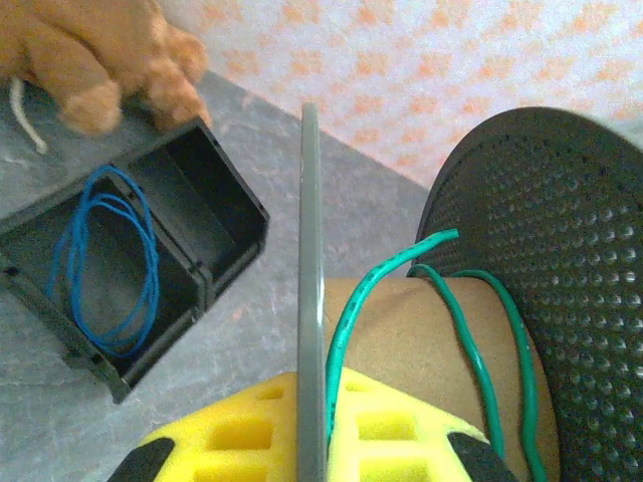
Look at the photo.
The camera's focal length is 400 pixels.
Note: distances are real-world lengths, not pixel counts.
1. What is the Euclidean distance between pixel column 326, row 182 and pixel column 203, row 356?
The distance from pixel column 326, row 182 to pixel column 203, row 356 is 14.4 inches.
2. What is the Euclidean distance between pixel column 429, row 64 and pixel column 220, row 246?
The distance from pixel column 429, row 64 to pixel column 220, row 246 is 15.8 inches.
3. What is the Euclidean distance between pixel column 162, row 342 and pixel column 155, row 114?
The distance from pixel column 162, row 342 to pixel column 155, row 114 is 10.0 inches.
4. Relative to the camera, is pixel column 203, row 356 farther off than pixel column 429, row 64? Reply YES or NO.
NO
